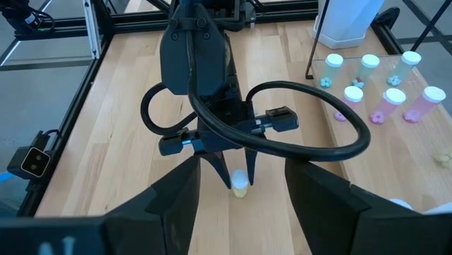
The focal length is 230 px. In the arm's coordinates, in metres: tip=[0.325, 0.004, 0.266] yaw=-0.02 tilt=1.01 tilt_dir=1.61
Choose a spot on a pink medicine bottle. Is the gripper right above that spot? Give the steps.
Pink medicine bottle: pixel (432, 96)
Where the gripper would land: (250, 250)
Error right in the image ≈ 0.273 m
Error up in the image ≈ 0.179 m
Image right, in the arm's axes = (cos(yaw), sin(yaw)) = (cos(-0.02), sin(-0.02)) = (1.000, -0.020)
Image up, in the arm's axes = (-sin(yaw), cos(yaw)) = (0.020, 1.000)
Move = error right * image right + error up * image up = 0.273 * (1.000, -0.020) + 0.179 * (0.020, 1.000) = (0.277, 0.174) m
Goal = tip + move = (0.325, 0.004) + (0.277, 0.174) = (0.602, 0.178) m
Distance to move = sqrt(0.277^2 + 0.174^2) = 0.327 m
Lined up (within 0.02 m)? 0.327 >= 0.02, so no
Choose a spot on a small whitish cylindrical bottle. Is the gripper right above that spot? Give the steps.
Small whitish cylindrical bottle: pixel (410, 59)
Where the gripper would land: (250, 250)
Error right in the image ≈ 0.282 m
Error up in the image ≈ 0.261 m
Image right, in the arm's axes = (cos(yaw), sin(yaw)) = (cos(-0.02), sin(-0.02)) = (1.000, -0.020)
Image up, in the arm's axes = (-sin(yaw), cos(yaw)) = (0.020, 1.000)
Move = error right * image right + error up * image up = 0.282 * (1.000, -0.020) + 0.261 * (0.020, 1.000) = (0.287, 0.255) m
Goal = tip + move = (0.325, 0.004) + (0.287, 0.255) = (0.612, 0.259) m
Distance to move = sqrt(0.287^2 + 0.255^2) = 0.384 m
Lined up (within 0.02 m)? 0.384 >= 0.02, so no
